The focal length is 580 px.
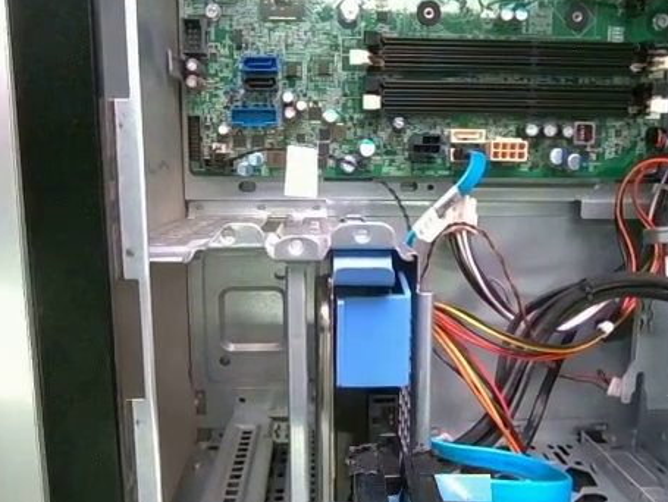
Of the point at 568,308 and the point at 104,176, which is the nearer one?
the point at 104,176

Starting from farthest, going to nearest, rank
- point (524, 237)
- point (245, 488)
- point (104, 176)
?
point (524, 237)
point (245, 488)
point (104, 176)

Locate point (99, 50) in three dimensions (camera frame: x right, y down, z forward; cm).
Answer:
(-5.5, -4.7, 13.8)

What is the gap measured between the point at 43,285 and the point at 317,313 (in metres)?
0.072

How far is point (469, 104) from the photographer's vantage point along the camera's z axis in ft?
0.952

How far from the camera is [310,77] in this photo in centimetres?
29.1

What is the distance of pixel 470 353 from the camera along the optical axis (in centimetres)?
26.0

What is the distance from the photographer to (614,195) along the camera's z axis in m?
0.312

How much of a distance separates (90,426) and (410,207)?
20.3cm

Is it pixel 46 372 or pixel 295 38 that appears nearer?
pixel 46 372

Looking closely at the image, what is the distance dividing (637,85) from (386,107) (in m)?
0.128

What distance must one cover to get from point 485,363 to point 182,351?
0.153 m

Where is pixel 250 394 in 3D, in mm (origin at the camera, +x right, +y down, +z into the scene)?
(-47, 81, 328)

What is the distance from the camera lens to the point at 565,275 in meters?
0.322

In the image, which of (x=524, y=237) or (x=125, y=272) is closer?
(x=125, y=272)

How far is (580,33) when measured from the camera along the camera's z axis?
292 mm

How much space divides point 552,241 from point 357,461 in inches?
8.21

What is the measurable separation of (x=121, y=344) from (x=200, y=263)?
0.169 m

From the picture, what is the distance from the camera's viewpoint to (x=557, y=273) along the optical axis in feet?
1.055

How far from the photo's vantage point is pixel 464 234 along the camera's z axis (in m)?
0.298

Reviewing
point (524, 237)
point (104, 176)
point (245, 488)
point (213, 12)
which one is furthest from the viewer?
point (524, 237)

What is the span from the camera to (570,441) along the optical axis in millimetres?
331

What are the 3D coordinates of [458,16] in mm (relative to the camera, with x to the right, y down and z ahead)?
(63, -117, 290)
